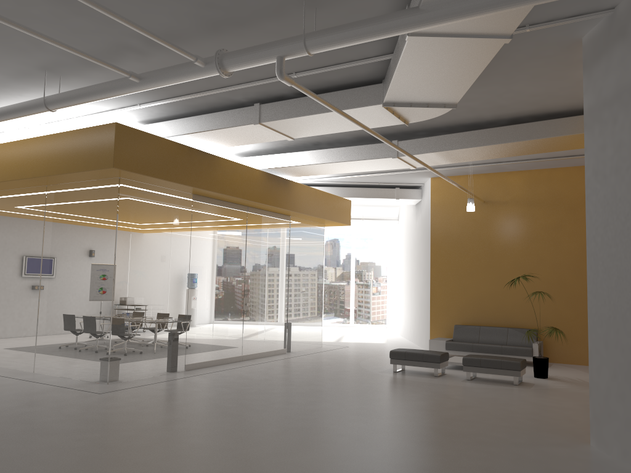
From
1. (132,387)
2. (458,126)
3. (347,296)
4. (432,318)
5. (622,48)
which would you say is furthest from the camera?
(347,296)

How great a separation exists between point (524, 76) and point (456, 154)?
2.62m

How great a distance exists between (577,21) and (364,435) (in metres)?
4.98

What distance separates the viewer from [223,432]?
5.95m

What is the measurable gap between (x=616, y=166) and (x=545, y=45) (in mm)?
1868

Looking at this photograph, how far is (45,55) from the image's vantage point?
7.06 m

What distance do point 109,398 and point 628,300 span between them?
648cm

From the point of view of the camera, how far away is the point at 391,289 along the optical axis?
2094cm

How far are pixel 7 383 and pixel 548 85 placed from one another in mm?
9180

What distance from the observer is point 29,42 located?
6.70 m

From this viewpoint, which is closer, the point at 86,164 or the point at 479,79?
the point at 479,79

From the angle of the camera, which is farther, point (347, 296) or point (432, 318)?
point (347, 296)

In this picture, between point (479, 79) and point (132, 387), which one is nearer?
point (479, 79)

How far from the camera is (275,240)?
1270 centimetres

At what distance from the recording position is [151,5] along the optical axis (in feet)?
18.8

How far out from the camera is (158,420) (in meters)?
6.40

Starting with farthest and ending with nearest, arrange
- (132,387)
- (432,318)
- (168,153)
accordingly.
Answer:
(432,318), (168,153), (132,387)

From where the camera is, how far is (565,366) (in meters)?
12.0

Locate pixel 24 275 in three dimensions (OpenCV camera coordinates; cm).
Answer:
(-522, 70, 982)

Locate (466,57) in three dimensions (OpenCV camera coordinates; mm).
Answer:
(1631, -1930, 5891)

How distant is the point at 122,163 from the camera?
8268 mm

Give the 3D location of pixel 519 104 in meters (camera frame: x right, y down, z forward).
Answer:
(3.16, -2.05, 8.49)

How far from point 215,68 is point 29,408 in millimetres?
4783
